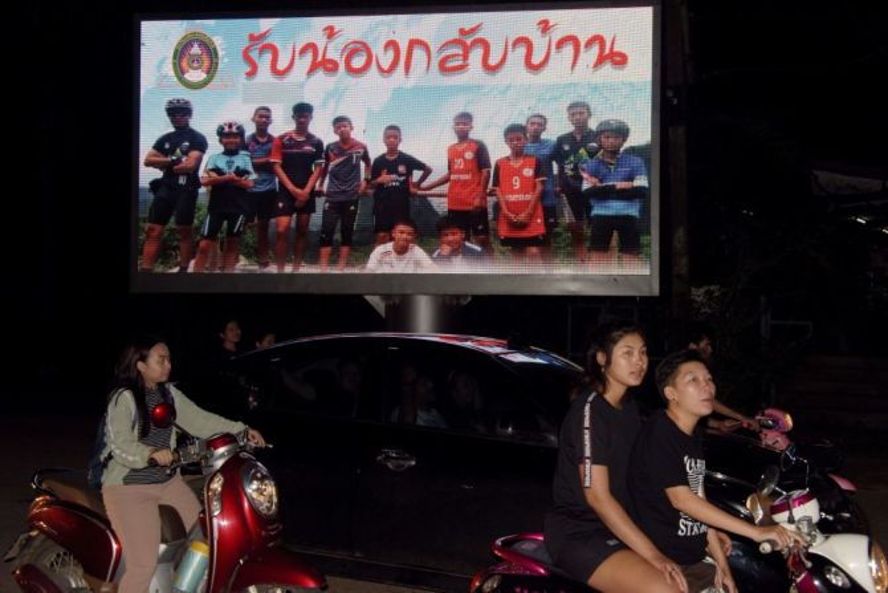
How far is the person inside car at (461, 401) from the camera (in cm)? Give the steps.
Opposite edges: (462, 371), (464, 429)
True size ≈ 32.9 cm
Size in pixels = √((464 − 462)² + (429 − 371)²) = 58 px
Focal length ≈ 1150 px
Depth = focal length × true size / size in pixels = 1150 × 32.9 / 58 = 652.3 cm
